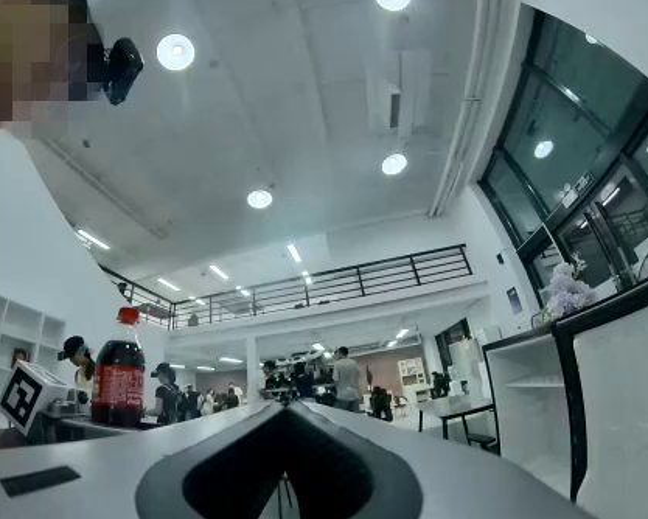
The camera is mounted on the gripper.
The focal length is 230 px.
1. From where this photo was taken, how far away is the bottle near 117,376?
18.9 centimetres
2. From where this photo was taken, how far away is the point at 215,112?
347.3 centimetres
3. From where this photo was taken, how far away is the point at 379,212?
593.6 centimetres
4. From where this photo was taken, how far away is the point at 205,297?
608.4 centimetres
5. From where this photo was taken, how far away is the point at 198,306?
595.7 centimetres
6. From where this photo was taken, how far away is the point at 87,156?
315.9 centimetres
